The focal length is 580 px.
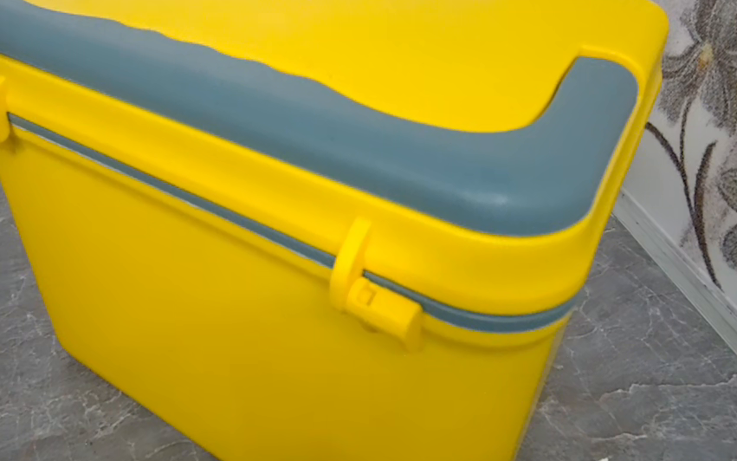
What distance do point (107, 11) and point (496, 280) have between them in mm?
143

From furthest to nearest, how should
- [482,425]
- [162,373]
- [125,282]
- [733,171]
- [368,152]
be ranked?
[733,171]
[162,373]
[125,282]
[482,425]
[368,152]

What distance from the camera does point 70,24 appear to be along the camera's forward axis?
0.553 ft

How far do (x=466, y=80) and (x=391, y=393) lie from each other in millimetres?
78

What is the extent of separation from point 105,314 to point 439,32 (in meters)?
0.159

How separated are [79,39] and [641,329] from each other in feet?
0.944

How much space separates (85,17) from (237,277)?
0.297 ft

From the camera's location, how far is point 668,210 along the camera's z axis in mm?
450

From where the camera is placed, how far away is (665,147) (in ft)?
1.463

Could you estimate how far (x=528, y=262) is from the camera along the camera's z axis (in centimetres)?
12.3

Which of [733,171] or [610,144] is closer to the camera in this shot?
[610,144]

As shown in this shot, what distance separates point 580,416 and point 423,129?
7.49 inches

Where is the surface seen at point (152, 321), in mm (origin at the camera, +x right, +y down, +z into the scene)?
(-79, 30, 206)

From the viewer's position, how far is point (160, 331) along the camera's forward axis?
8.14 inches

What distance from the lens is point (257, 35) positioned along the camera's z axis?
16.9 cm

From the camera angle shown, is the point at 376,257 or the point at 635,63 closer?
the point at 376,257

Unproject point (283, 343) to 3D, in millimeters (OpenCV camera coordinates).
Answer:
(-26, 31, 171)

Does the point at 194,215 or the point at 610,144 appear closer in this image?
the point at 610,144

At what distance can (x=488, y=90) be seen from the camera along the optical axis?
149 millimetres

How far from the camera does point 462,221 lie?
0.404 ft

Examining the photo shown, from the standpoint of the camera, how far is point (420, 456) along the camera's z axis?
0.166 m

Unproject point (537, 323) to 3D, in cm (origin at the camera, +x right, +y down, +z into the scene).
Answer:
(3.5, 1.8, 13.2)

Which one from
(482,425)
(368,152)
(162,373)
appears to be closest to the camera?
(368,152)
